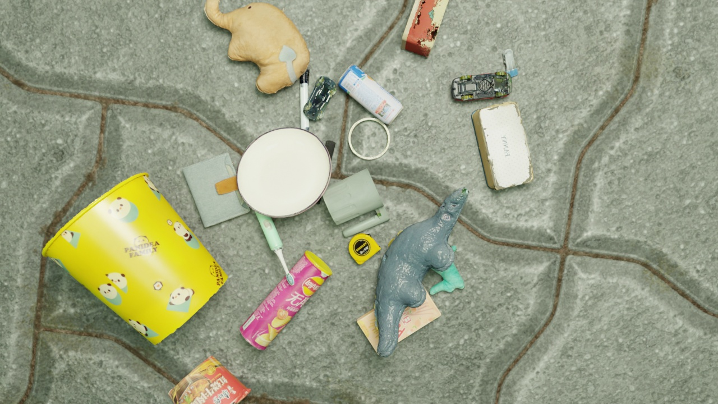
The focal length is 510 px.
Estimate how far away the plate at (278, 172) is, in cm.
102.3
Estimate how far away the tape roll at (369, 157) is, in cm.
105.5
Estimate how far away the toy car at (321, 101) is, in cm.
103.6
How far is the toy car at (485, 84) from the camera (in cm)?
103.4
